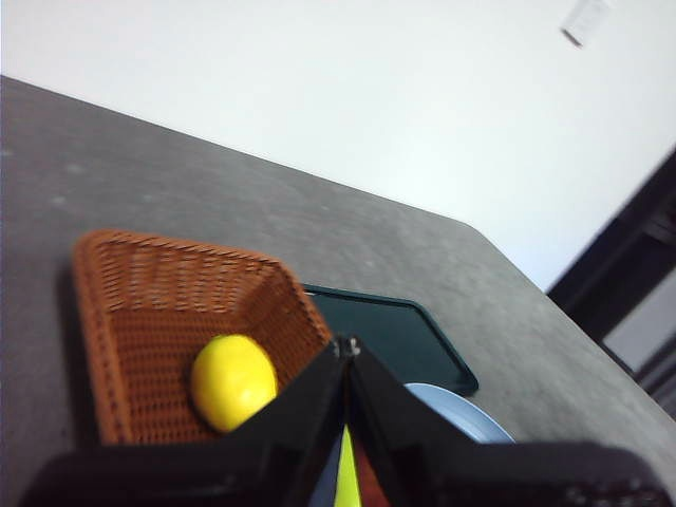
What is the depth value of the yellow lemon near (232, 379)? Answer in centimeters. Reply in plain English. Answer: The camera is separated from the yellow lemon near (232, 379) by 32.2 cm.
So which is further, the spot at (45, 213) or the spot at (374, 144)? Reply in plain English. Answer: Of the spot at (45, 213) and the spot at (374, 144), the camera is farther from the spot at (374, 144).
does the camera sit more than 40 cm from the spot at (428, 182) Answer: yes
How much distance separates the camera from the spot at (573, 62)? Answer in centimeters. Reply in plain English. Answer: The spot at (573, 62) appears at a camera distance of 101.8 cm.
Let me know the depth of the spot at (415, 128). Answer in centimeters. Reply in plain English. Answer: The estimated depth of the spot at (415, 128) from the camera is 96.3 cm.
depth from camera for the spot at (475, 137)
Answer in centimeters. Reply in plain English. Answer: Measured from the camera, the spot at (475, 137) is 104.9 cm away.
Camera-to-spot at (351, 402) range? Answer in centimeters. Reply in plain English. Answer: Seen from the camera, the spot at (351, 402) lies at a depth of 11.0 cm.
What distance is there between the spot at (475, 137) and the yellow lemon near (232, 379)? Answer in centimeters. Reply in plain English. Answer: Taking depth into account, the spot at (475, 137) and the yellow lemon near (232, 379) are 87.9 cm apart.
